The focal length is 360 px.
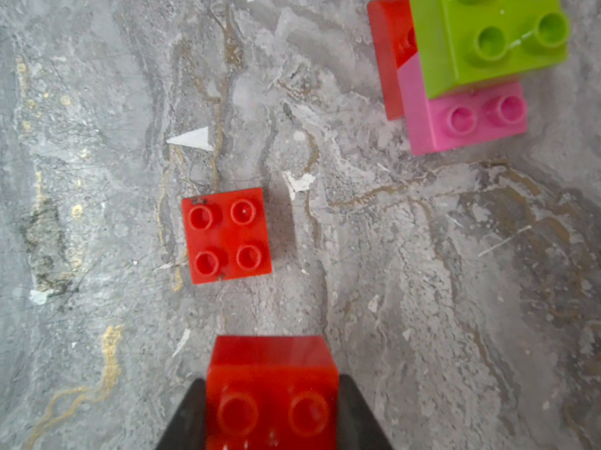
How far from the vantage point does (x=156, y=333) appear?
15.7 centimetres

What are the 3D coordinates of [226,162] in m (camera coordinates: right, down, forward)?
(-0.033, -0.026, 0.152)

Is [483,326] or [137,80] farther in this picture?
[483,326]

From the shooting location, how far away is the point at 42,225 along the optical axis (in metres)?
0.148

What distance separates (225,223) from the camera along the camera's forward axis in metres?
0.135

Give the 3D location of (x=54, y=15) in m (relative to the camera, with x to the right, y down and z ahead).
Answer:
(-0.106, -0.084, 0.139)

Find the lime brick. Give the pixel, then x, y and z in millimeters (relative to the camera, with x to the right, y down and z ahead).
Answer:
(493,14), at (52, -54, 97)

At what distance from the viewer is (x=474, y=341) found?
17.0cm

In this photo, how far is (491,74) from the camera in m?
0.099

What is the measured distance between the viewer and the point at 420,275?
16.5 centimetres

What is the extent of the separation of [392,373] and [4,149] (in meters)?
0.194

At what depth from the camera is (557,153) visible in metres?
0.165

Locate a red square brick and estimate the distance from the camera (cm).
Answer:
(269, 432), 8.5 cm

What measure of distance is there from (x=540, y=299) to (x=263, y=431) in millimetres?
145

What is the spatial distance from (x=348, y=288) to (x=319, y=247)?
2.2 centimetres

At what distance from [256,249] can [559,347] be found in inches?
5.72

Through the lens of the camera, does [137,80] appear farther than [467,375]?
No

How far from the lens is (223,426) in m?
0.081

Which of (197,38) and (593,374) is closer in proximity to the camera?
(197,38)

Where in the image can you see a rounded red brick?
[388,64]
